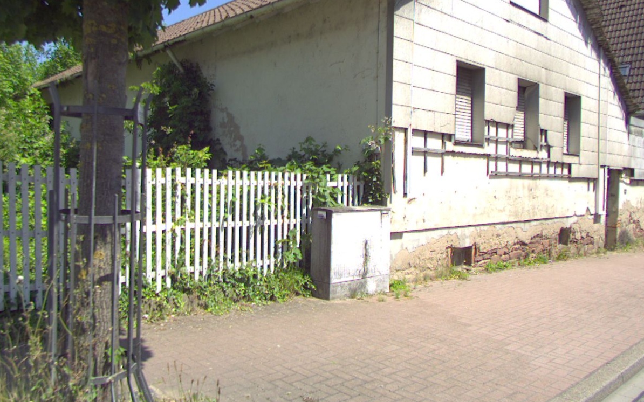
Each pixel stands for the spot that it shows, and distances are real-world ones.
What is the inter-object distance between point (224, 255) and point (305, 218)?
1.30 meters

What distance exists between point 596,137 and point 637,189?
380 cm

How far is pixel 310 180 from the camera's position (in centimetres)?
669

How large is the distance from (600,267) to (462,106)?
4.14 m

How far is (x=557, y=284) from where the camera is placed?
8.39 metres

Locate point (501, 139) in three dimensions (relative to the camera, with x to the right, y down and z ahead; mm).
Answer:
(2994, -1016, 9587)

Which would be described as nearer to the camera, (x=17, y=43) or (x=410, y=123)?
(x=17, y=43)

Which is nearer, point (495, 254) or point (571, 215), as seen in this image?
point (495, 254)

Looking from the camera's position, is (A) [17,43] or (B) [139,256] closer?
(A) [17,43]

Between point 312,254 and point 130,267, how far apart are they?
215cm

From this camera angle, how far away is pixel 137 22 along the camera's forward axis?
2.29 meters

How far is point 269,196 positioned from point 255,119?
3312mm

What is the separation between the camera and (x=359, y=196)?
744cm

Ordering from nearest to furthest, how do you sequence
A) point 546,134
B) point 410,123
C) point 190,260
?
point 190,260 → point 410,123 → point 546,134

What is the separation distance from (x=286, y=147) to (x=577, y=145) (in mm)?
6977

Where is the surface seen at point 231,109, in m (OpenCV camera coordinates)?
(-1.64, -1.58, 9.49)

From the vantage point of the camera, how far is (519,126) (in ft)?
34.5

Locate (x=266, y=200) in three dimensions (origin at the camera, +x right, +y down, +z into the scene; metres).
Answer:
(-0.64, -0.01, 6.07)

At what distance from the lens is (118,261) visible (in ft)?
19.4

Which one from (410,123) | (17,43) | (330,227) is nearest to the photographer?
(17,43)

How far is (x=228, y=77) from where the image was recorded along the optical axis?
952 centimetres

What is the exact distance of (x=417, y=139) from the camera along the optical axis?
7.76 metres

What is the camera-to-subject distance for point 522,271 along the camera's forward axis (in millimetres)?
9457
